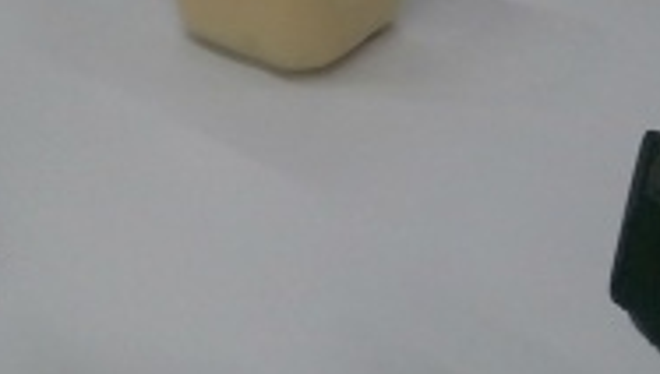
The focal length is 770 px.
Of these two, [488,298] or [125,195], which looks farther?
[125,195]

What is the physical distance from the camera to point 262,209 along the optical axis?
0.851ft

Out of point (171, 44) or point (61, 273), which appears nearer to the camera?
point (61, 273)

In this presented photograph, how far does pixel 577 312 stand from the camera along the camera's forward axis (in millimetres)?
233

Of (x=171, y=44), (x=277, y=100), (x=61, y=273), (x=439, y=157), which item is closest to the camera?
(x=61, y=273)

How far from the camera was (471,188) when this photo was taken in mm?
274

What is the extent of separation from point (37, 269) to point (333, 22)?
150 millimetres

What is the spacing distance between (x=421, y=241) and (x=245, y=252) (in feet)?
0.184

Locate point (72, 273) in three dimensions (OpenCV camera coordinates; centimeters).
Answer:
(-8.0, 2.7, 23.1)

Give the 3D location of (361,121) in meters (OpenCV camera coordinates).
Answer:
(0.011, -0.026, 0.302)

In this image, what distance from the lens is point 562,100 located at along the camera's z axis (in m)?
0.320

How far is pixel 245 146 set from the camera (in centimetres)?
28.6

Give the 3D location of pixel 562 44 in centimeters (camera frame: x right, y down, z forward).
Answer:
(10.2, -6.4, 35.6)

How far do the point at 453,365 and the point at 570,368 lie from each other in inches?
1.20

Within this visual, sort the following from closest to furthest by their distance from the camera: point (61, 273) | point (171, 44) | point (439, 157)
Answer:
point (61, 273) → point (439, 157) → point (171, 44)

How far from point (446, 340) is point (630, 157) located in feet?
0.382

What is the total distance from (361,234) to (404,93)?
8.6 centimetres

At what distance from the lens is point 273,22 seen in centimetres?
30.3

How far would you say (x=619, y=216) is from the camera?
0.267 metres

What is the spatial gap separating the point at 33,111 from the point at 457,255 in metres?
0.174

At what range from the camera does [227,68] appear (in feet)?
1.072

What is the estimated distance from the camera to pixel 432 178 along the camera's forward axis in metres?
0.278

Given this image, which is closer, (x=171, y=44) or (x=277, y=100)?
(x=277, y=100)
